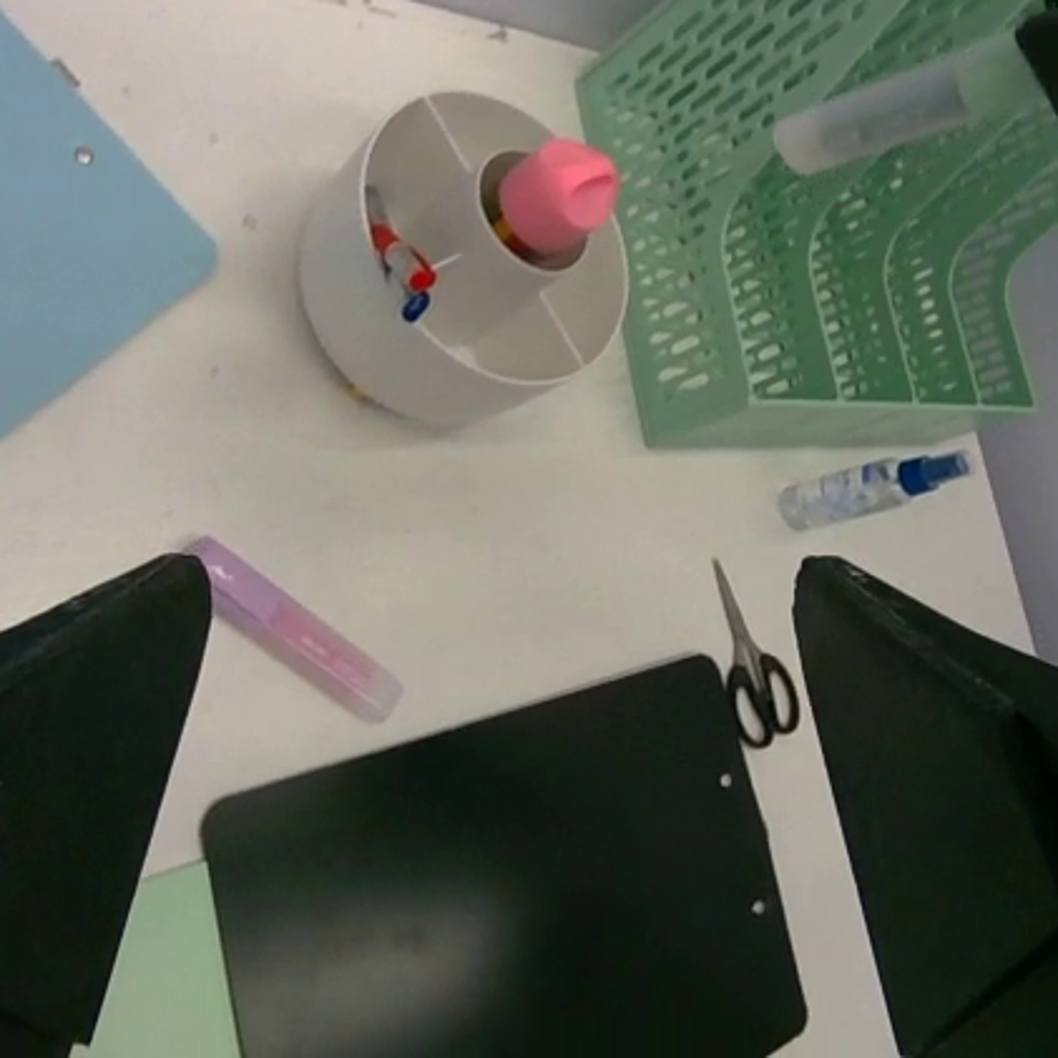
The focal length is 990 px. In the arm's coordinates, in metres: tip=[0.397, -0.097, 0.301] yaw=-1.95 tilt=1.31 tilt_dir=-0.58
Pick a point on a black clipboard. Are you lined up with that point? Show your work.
Black clipboard: at (539, 880)
Where the gripper would land if lowered straight down: (74, 732)
Offset right in the picture ≈ 0.223 m
Offset up in the picture ≈ -0.060 m
Picture right, in the arm's axes = (cos(yaw), sin(yaw)) = (cos(-1.95), sin(-1.95)) = (-0.370, -0.929)
Picture up, in the arm's axes = (-sin(yaw), cos(yaw)) = (0.929, -0.370)
Move = offset right * picture right + offset up * picture up = 0.223 * (-0.370, -0.929) + (-0.060) * (0.929, -0.370) = (-0.138, -0.185) m
Target = tip + move = (0.397, -0.097) + (-0.138, -0.185) = (0.259, -0.282) m
Length of the move = sqrt((-0.138)^2 + (-0.185)^2) = 0.231 m
Lined up (within 0.02 m)? 0.231 >= 0.02, so no
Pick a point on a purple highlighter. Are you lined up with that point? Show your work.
Purple highlighter: at (247, 599)
Where the gripper would land if lowered straight down: (74, 732)
Offset right in the picture ≈ 0.061 m
Offset up in the picture ≈ 0.059 m
Picture right, in the arm's axes = (cos(yaw), sin(yaw)) = (cos(-1.95), sin(-1.95)) = (-0.370, -0.929)
Picture up, in the arm's axes = (-sin(yaw), cos(yaw)) = (0.929, -0.370)
Move = offset right * picture right + offset up * picture up = 0.061 * (-0.370, -0.929) + 0.059 * (0.929, -0.370) = (0.032, -0.078) m
Target = tip + move = (0.397, -0.097) + (0.032, -0.078) = (0.429, -0.175) m
Length of the move = sqrt(0.032^2 + (-0.078)^2) = 0.084 m
Lined up (within 0.02 m)? 0.084 >= 0.02, so no
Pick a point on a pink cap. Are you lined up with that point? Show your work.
Pink cap: at (561, 192)
Where the gripper would land if lowered straight down: (74, 732)
Offset right in the picture ≈ 0.124 m
Offset up in the picture ≈ 0.209 m
Picture right, in the arm's axes = (cos(yaw), sin(yaw)) = (cos(-1.95), sin(-1.95)) = (-0.370, -0.929)
Picture up, in the arm's axes = (-sin(yaw), cos(yaw)) = (0.929, -0.370)
Move = offset right * picture right + offset up * picture up = 0.124 * (-0.370, -0.929) + 0.209 * (0.929, -0.370) = (0.148, -0.193) m
Target = tip + move = (0.397, -0.097) + (0.148, -0.193) = (0.545, -0.290) m
Length of the move = sqrt(0.148^2 + (-0.193)^2) = 0.243 m
Lined up (within 0.02 m)? 0.243 >= 0.02, so no
